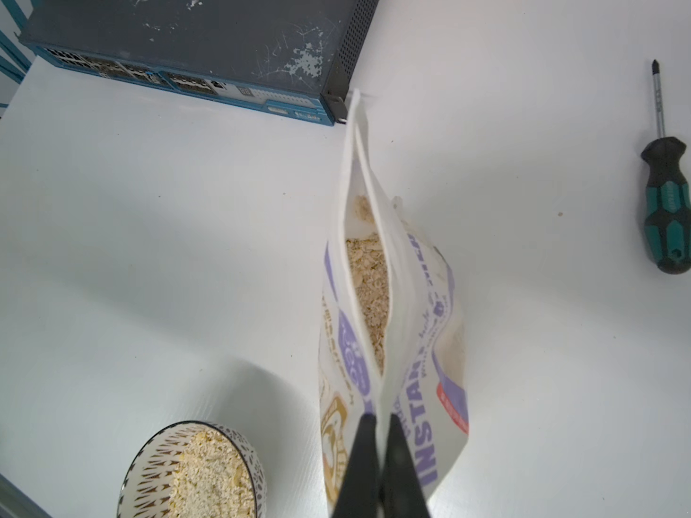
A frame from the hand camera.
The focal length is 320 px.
* **TCP to the green-handled screwdriver at (670, 222) along tool axis:** 15.7 cm
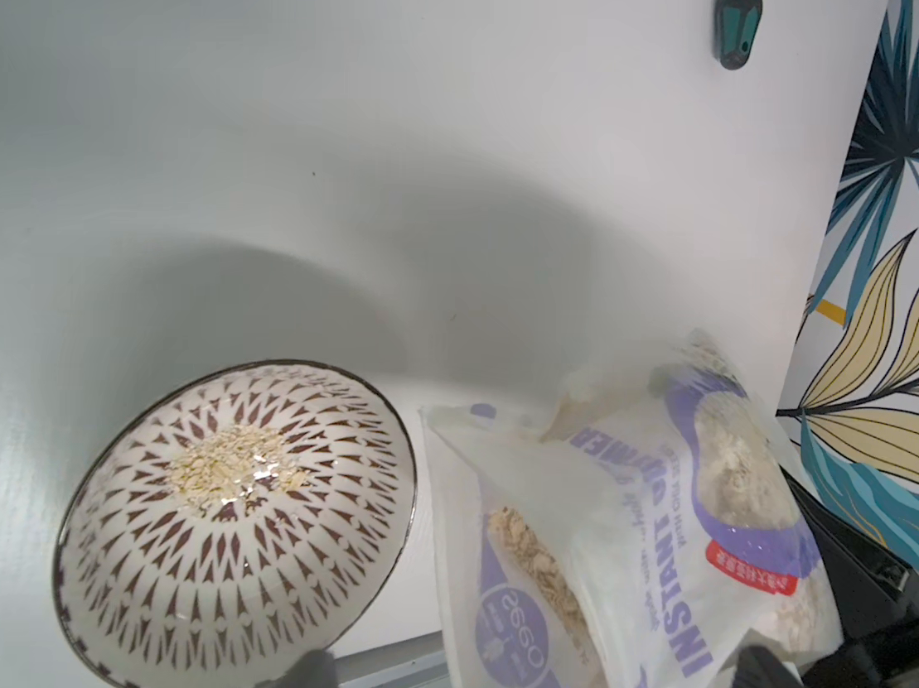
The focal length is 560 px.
* **TCP to the bag at (626, 548) along tool axis:** 4.9 cm
